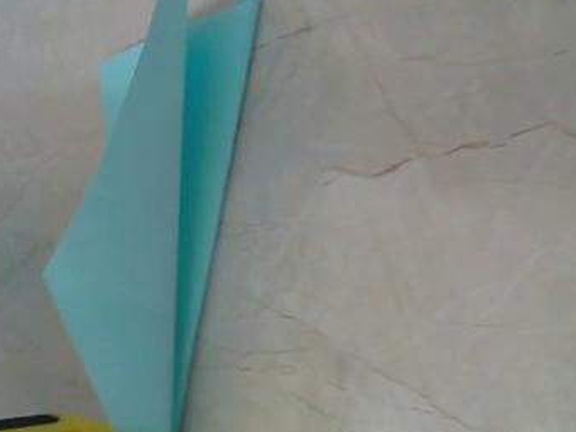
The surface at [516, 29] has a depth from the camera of 16.8cm.
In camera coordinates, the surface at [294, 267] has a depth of 21.4cm.
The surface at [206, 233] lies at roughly 23.7cm from the camera.
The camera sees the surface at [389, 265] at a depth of 19.2cm.
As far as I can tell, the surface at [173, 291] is 22.8cm from the camera.
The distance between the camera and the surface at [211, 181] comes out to 23.5cm.
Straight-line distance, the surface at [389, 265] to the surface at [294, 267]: 3.5cm.
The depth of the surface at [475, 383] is 17.6cm.
